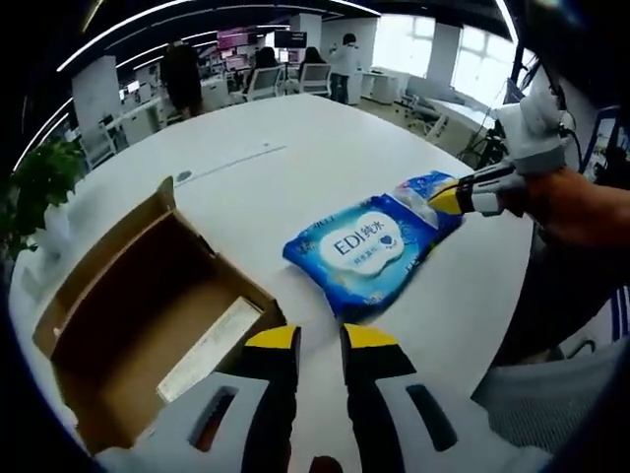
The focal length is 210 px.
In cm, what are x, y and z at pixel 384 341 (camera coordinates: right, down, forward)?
(2.9, 5.1, 8.7)

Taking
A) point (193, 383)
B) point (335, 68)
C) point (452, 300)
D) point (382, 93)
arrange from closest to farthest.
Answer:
point (193, 383) → point (452, 300) → point (335, 68) → point (382, 93)

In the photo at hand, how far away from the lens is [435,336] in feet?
0.638

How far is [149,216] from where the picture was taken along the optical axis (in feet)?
0.847

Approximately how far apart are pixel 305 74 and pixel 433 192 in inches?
119.67

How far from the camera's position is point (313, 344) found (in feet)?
0.622

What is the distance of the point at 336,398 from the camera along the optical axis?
0.502 feet

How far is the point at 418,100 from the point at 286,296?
12.625 ft

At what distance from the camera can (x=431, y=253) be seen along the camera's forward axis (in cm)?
27.3

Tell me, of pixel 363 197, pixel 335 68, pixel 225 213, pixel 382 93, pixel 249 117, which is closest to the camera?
pixel 225 213

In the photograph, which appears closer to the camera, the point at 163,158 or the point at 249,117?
the point at 163,158

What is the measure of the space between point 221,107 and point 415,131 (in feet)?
9.801

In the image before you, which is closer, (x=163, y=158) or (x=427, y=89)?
(x=163, y=158)

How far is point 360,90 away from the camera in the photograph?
3.502 m

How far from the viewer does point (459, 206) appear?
0.197 metres

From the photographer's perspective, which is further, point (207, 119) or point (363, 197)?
point (207, 119)

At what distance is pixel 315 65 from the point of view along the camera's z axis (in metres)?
2.236

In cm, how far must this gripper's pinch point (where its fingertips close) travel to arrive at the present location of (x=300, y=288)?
11.0

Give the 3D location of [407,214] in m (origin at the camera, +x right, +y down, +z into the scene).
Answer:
(0.117, -0.029, 0.272)

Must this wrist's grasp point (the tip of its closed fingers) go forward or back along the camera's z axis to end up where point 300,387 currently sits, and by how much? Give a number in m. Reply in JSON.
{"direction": "forward", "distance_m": 0.034}

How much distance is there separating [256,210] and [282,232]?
64 millimetres

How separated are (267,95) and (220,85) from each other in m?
0.831

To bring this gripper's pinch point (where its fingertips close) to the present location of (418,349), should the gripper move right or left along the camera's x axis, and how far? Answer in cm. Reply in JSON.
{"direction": "right", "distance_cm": 10.8}

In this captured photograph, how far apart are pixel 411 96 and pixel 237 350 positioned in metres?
4.736

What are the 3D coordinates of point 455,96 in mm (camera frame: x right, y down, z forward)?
(2777, -2912, 2970)

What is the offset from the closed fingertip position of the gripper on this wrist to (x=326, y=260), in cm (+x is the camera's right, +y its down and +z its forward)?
(0.6, -2.3, 9.8)

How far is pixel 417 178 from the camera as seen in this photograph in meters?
0.301
